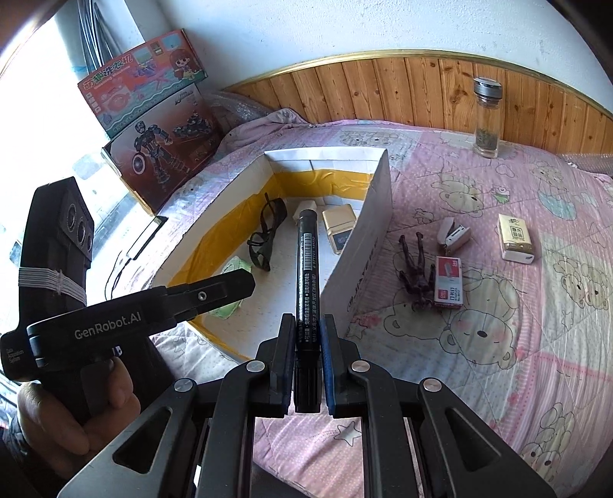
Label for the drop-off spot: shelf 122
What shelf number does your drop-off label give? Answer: 122
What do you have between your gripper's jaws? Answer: A black marker-like stick
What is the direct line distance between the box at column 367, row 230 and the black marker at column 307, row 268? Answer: Around 5.1 inches.
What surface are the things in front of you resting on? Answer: A bed with a pink patterned cover
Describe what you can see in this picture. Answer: A black gripper holds a dark, pen-like stick in front of an open white box with black glasses and other items inside, while small boxes, a dark spidery object and a clear bottle sit nearby.
